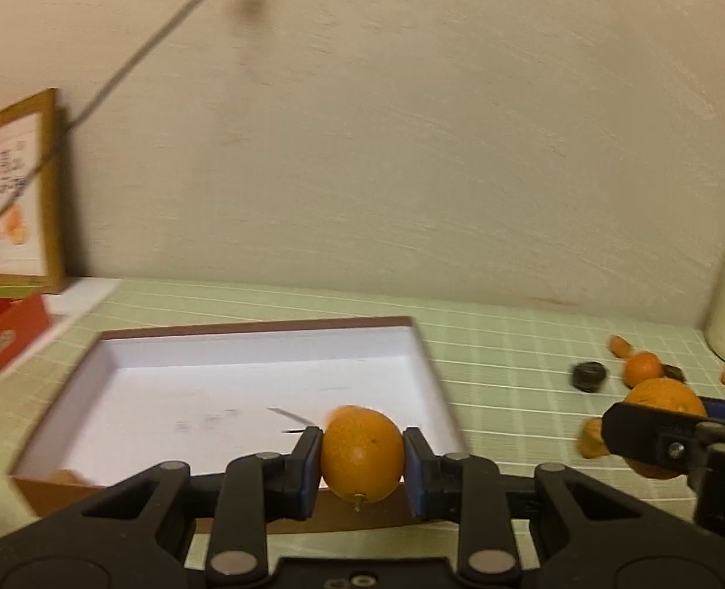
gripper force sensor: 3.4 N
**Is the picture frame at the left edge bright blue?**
No, it's brown and gold-toned.

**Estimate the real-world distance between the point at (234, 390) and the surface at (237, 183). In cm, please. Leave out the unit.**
30.3

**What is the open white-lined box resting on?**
A light green checked cloth.

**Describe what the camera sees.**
A black gripper holds a small orange fruit in front of a shallow white-lined box on a green checked cloth, with a few small items to the right and a plain wall behind.

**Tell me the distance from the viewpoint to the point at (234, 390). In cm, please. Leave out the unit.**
37.5

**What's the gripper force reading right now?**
3.4 N

